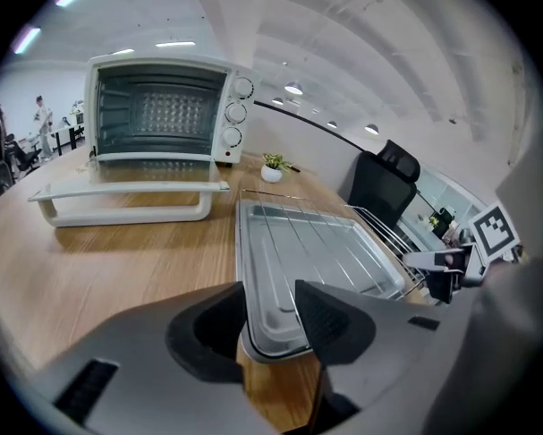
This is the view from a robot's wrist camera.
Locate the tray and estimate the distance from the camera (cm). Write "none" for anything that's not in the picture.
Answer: column 320, row 250, 18.0 cm
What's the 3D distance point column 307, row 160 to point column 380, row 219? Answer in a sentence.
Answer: The segment joining point column 307, row 160 and point column 380, row 219 has a length of 68.3 cm.
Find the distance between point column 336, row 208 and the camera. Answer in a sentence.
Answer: The depth of point column 336, row 208 is 38.4 cm.
